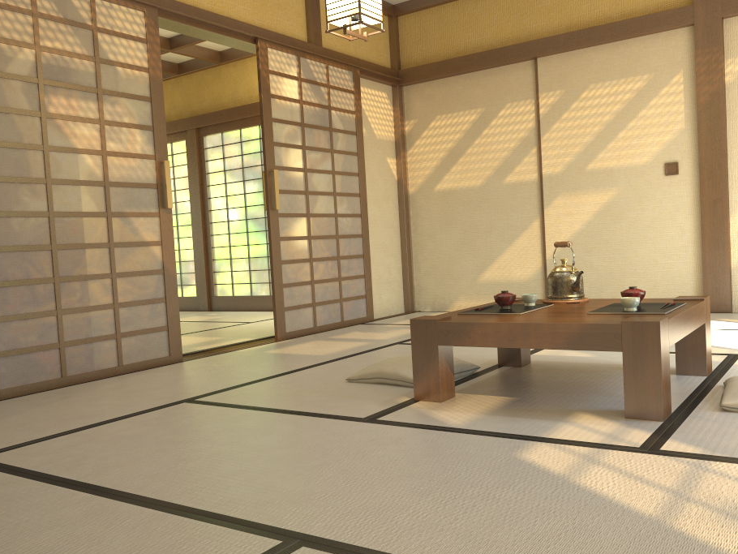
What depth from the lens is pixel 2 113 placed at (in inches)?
146

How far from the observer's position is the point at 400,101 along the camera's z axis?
7066 millimetres

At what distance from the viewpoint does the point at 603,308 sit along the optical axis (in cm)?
305

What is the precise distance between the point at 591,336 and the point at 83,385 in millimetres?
2721

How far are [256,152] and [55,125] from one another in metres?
4.34

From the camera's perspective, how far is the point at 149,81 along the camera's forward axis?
450 centimetres

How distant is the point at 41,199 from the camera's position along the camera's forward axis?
388 cm

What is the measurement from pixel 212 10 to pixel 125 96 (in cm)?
115

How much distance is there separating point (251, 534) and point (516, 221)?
525 cm

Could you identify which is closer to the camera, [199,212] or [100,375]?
[100,375]

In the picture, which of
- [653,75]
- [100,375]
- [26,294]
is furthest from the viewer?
[653,75]

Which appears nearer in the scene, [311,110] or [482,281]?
[311,110]

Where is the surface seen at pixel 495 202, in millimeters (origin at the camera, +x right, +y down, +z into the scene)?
(1168, -687, 6660)

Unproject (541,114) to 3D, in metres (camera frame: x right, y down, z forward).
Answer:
(1.51, -1.42, 6.34)

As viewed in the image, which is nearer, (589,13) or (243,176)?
(589,13)

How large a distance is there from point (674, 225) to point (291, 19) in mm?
3491

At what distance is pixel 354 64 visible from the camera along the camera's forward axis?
6437 mm

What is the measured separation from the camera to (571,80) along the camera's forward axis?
6180 millimetres

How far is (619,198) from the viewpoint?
237 inches

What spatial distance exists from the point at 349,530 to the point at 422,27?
19.9ft

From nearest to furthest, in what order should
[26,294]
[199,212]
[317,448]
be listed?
[317,448]
[26,294]
[199,212]

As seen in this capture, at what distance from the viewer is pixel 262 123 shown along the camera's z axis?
17.6 feet

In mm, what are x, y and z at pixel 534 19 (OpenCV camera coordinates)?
(1442, -2243, 6315)
